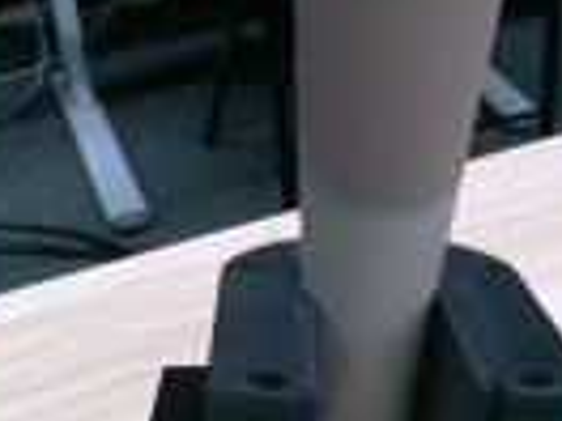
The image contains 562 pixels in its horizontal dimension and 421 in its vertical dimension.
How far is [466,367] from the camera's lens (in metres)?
0.08

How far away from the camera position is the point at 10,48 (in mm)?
2046

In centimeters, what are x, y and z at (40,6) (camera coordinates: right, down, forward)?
(-50.1, -42.0, 200.4)

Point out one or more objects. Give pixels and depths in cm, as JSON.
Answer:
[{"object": "handle", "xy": [389, 48], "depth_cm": 7.4}]

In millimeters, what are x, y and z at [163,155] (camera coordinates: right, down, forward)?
(-213, -97, 1724)

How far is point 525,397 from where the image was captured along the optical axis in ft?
0.25

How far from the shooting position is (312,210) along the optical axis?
0.292ft

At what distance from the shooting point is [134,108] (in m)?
1.85

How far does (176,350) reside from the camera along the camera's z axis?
0.45 meters

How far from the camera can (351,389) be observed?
0.316 ft

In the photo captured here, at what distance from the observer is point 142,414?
16.47 inches
